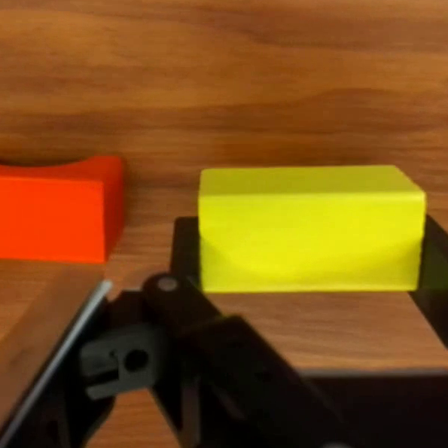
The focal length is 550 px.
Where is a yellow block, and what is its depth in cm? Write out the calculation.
Location: (309, 228)
Opposite edges: (199, 230), (423, 227)
Size in the image = sqrt((423 - 199)**2 + (230 - 227)**2) = 224 px
Real size ~ 6.0 cm
Distance = focal length * real size / size in the image = 550 * 6.0 / 224 = 14.7 cm
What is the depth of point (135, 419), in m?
0.243
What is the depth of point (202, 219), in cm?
14.8
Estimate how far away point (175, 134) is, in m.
0.199
